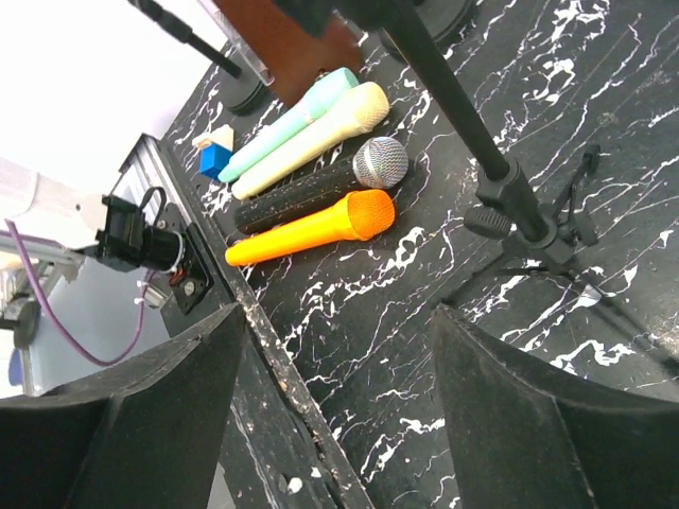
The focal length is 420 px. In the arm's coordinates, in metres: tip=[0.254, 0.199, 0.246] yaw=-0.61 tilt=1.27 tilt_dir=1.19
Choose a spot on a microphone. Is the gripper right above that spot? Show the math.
Microphone: pixel (378, 167)
Going straight down, the gripper lands at: (507, 362)
Offset right in the picture ≈ -0.083 m
Offset up in the picture ≈ 0.180 m
Picture right, in the arm's axes = (cos(yaw), sin(yaw)) = (cos(-0.61), sin(-0.61)) = (0.820, -0.573)
Picture up, in the arm's axes = (-sin(yaw), cos(yaw)) = (0.573, 0.820)
Move = offset right * picture right + offset up * picture up = -0.083 * (0.820, -0.573) + 0.180 * (0.573, 0.820) = (0.035, 0.195) m
Goal = tip + move = (0.254, 0.199) + (0.035, 0.195) = (0.289, 0.394) m
Length of the move = sqrt(0.035^2 + 0.195^2) = 0.198 m
Lined up (within 0.02 m)? 0.198 >= 0.02, so no
